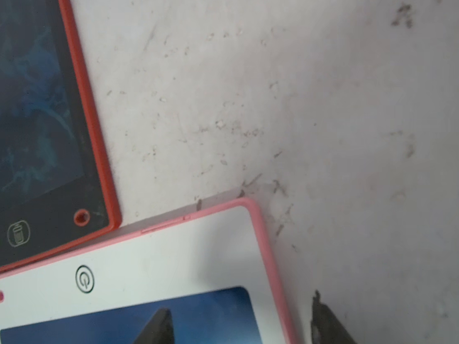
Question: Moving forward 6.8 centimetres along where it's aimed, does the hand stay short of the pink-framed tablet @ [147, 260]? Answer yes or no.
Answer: No

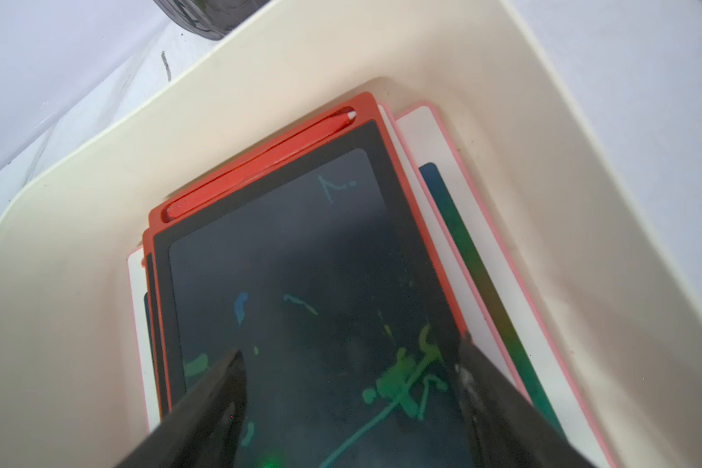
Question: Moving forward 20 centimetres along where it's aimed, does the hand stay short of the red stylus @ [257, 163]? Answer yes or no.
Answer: No

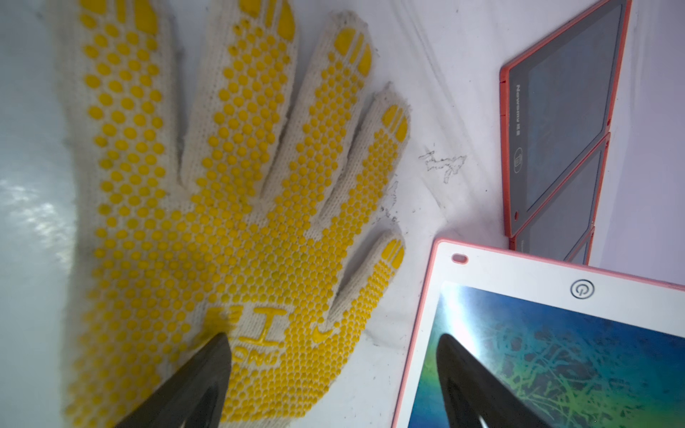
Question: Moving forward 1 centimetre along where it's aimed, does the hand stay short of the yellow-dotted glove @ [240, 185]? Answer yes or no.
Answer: Yes

